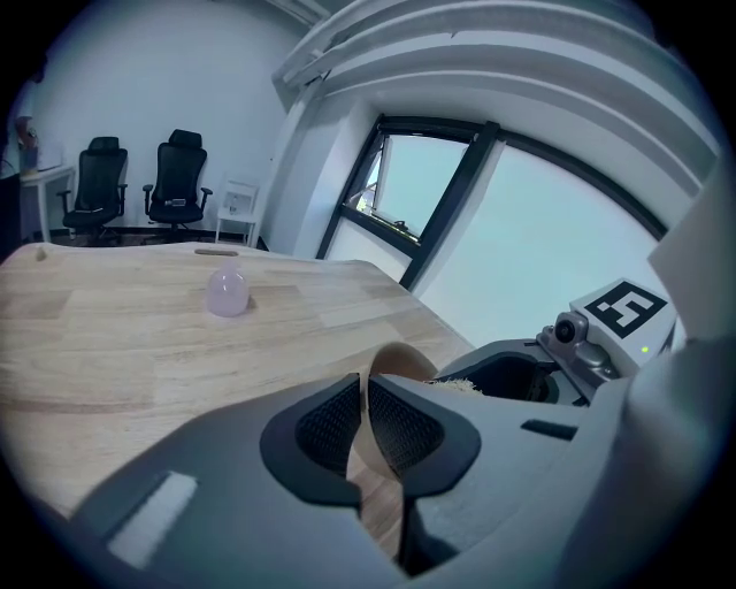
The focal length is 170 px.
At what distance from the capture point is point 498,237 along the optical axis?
0.770m

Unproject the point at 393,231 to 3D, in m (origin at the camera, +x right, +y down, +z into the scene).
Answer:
(0.194, -0.399, 1.137)

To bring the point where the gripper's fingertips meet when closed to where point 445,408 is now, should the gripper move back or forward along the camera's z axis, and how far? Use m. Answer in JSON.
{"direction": "back", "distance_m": 0.052}

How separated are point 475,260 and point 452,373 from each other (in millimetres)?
947

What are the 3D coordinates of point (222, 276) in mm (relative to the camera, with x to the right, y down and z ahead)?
(-236, -23, 239)

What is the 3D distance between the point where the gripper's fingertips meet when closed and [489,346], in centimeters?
10.8

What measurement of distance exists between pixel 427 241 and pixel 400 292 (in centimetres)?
41.4

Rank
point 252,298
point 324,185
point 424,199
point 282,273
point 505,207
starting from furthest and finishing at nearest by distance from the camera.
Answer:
point 324,185 > point 424,199 > point 505,207 > point 282,273 > point 252,298

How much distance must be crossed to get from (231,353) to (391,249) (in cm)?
112.7

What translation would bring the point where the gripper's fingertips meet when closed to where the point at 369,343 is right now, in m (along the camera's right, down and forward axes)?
(0.002, 0.062, 0.258)

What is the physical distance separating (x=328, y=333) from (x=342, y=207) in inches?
54.43

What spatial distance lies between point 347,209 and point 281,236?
0.766m

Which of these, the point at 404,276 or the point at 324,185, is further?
the point at 324,185

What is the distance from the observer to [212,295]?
0.758ft

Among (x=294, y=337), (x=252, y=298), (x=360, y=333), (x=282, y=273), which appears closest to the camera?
(x=294, y=337)

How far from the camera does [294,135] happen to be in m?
1.384

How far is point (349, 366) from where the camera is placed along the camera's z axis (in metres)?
0.291

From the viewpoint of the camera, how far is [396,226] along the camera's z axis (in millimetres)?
1452

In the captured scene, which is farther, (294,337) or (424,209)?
(424,209)

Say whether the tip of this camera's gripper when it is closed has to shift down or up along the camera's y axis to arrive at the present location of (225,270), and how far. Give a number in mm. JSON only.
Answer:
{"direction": "up", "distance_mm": 86}

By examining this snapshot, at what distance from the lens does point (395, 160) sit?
127.9cm

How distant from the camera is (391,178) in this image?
4.510ft

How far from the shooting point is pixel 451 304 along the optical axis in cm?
96.3

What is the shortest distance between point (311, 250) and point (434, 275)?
111.8cm

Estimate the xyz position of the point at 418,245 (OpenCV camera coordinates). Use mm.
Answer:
(318, -270, 1003)

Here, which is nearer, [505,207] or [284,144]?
[505,207]

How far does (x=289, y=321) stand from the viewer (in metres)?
0.318
